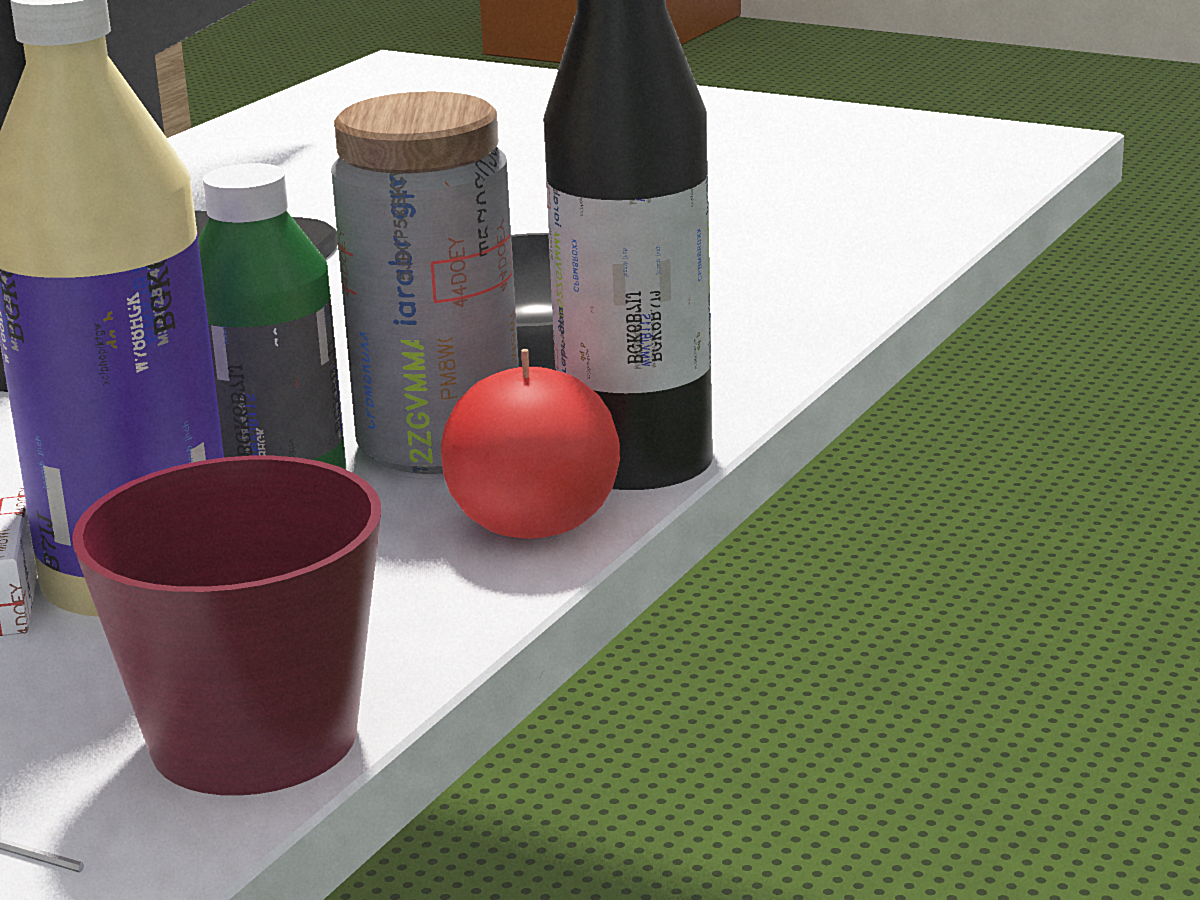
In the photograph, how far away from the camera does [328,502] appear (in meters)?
0.691

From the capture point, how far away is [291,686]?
64.4cm

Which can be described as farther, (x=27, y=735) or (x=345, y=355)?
(x=345, y=355)

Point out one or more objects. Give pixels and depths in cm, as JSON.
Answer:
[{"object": "jar", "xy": [421, 265], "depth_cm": 82.1}]

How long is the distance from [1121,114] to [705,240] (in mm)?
2794

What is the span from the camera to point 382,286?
0.828 metres

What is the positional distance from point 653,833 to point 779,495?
2.014ft

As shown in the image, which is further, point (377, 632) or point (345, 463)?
point (345, 463)

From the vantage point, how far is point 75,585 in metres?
0.765

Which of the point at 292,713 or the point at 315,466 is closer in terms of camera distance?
the point at 292,713

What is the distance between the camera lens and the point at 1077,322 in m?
2.678

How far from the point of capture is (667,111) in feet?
2.589

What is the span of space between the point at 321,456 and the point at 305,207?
1.165 ft

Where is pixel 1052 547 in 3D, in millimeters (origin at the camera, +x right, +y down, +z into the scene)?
(437, 94, 2146)

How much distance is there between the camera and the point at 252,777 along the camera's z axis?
65.8 centimetres

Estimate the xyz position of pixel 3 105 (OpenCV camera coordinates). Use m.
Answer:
(-0.256, -0.148, 0.953)

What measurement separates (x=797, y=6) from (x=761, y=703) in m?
2.413

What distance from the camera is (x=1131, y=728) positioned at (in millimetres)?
1845
